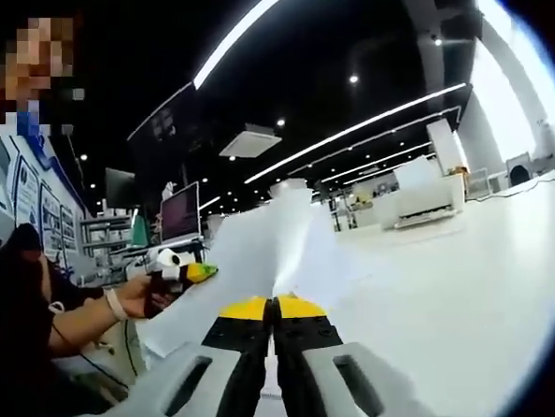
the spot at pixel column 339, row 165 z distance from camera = 18.3 ft
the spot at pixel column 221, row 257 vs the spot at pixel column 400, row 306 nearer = the spot at pixel column 400, row 306
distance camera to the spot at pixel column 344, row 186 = 18.1 ft
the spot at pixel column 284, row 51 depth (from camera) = 6.4 ft
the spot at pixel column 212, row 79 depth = 7.1 ft
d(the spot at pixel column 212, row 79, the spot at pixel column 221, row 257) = 8.9 ft
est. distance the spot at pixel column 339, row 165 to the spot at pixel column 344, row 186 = 2.2 ft
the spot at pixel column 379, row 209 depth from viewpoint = 2.5 ft
